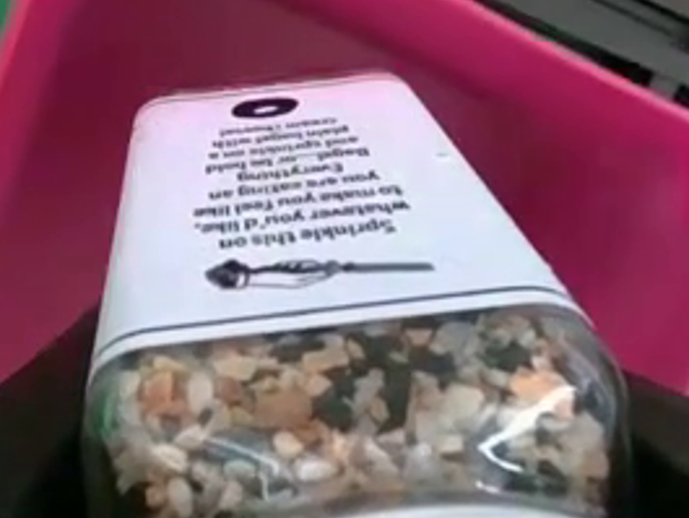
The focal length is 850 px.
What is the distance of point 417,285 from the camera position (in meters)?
0.076

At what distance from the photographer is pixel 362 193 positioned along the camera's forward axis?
0.297 ft

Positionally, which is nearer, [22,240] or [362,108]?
[362,108]

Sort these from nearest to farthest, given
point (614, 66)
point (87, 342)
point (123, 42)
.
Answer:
point (87, 342) → point (123, 42) → point (614, 66)

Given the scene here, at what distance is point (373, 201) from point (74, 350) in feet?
0.121

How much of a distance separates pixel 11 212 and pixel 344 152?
93 mm

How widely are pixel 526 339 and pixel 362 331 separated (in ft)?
0.044

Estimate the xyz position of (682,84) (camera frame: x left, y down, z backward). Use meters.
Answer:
(-0.075, -0.040, -0.199)

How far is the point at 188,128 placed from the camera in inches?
4.20

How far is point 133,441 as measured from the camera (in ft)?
0.218

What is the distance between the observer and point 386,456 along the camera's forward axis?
6.7 centimetres

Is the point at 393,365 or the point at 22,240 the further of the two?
the point at 22,240

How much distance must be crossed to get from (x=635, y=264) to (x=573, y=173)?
2.2 cm

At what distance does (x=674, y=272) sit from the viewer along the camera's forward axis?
0.167m

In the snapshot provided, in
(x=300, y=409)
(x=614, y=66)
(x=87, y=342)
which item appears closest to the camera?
(x=300, y=409)

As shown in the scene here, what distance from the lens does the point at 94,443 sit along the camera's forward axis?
6.9 cm

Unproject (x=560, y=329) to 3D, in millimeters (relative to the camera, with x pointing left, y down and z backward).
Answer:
(-18, 6, -74)

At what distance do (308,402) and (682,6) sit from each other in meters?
0.159

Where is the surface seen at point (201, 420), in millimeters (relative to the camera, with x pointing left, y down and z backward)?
(12, 13, -67)

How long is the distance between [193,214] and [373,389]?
0.100ft

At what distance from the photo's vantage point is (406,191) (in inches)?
3.56

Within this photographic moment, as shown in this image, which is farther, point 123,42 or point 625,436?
point 123,42

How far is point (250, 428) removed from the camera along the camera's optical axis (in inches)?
2.64
